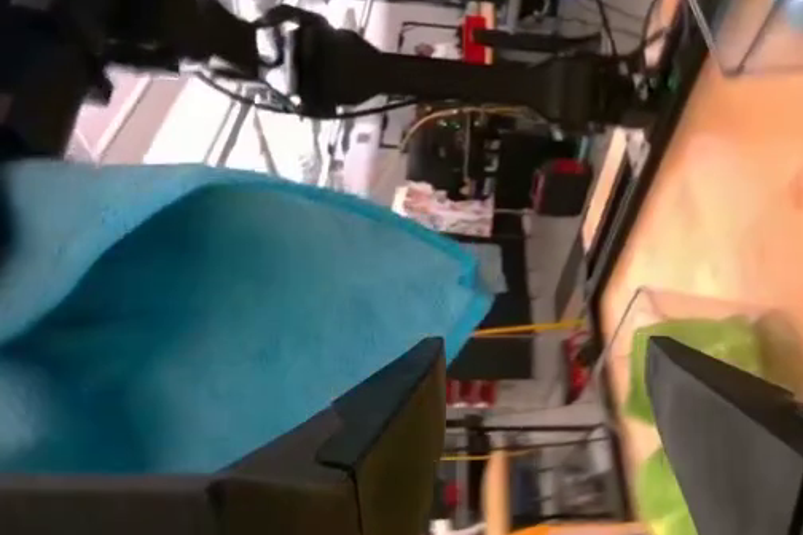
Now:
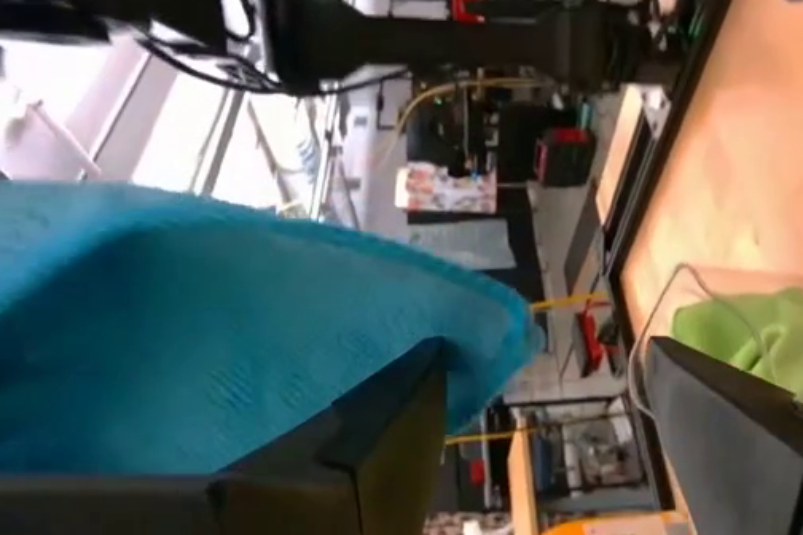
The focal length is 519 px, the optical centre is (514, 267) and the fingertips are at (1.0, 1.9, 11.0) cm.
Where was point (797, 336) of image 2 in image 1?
[735, 356]
